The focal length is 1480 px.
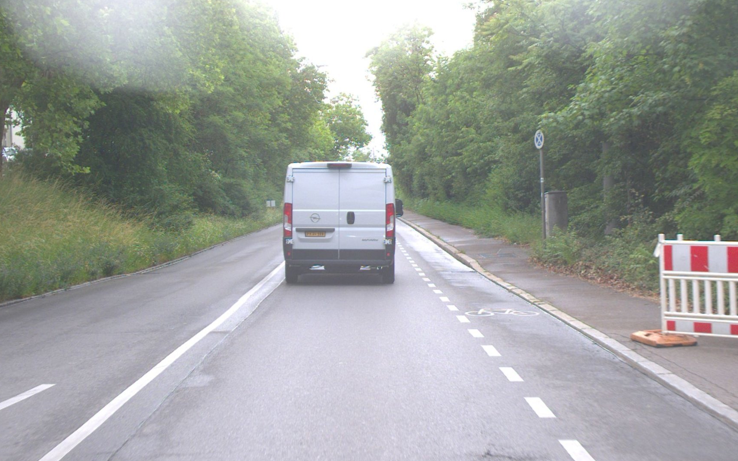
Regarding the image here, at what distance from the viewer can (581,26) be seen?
96.8 ft

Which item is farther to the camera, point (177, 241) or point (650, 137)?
point (177, 241)

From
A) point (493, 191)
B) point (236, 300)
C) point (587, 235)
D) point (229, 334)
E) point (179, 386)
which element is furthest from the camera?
point (493, 191)

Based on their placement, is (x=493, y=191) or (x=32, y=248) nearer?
(x=32, y=248)

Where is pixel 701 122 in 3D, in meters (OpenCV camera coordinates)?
(6.13, -1.99, 27.19)

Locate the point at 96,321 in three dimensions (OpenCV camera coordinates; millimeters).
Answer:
(-3482, 1152, 18873)

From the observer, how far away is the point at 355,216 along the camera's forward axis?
1016 inches

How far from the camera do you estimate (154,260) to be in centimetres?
3557

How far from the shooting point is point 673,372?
1245 cm

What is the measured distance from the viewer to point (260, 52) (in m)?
69.5

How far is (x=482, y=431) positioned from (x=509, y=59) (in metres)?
30.4

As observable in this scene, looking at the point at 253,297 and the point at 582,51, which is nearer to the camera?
the point at 253,297

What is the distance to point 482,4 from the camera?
41.2 metres

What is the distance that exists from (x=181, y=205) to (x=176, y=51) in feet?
23.3

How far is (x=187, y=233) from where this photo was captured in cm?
4398

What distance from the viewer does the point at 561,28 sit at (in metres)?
31.3

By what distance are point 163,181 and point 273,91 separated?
20.9 m

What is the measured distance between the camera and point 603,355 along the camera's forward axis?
1425cm

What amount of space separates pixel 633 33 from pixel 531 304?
6.92 metres

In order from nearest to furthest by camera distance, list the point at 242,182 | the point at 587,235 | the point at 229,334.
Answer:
the point at 229,334 → the point at 587,235 → the point at 242,182

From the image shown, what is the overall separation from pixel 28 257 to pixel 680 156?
12.5 metres

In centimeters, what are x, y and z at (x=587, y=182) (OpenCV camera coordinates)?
(509, -110, 3435)

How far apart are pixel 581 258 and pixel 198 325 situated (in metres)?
12.7
